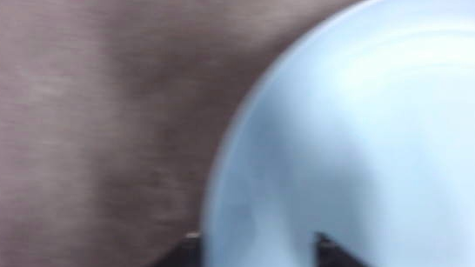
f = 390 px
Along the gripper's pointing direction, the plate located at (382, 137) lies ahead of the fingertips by 6.6 cm.
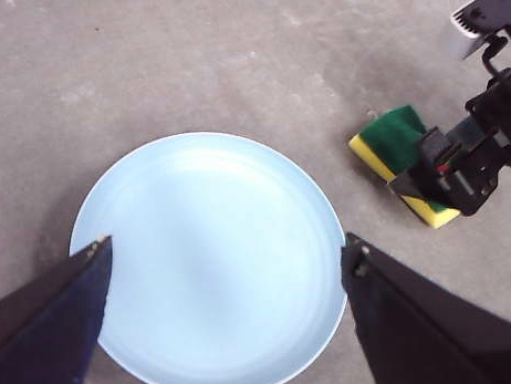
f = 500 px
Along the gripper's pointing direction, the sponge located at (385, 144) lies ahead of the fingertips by 30.9 cm.
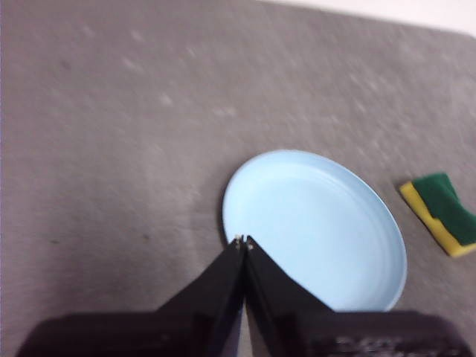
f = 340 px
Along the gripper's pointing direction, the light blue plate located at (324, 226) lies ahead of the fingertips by 23.8 cm.
